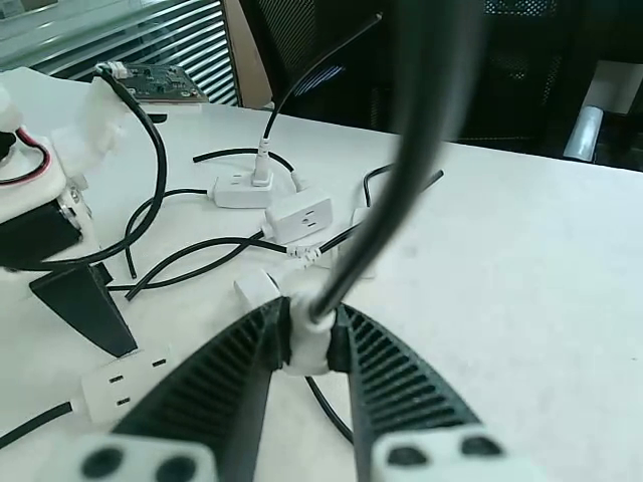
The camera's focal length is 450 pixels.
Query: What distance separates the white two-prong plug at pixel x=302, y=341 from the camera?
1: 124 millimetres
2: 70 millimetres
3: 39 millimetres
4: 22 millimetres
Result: 1
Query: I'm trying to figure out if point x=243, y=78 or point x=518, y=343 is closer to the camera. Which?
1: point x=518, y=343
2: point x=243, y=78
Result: 1
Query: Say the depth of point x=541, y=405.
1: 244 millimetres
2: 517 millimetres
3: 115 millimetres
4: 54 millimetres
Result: 1
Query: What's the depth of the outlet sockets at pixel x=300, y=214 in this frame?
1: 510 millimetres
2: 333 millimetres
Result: 2
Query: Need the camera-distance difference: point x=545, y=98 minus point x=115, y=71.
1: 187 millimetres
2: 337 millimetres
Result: 2
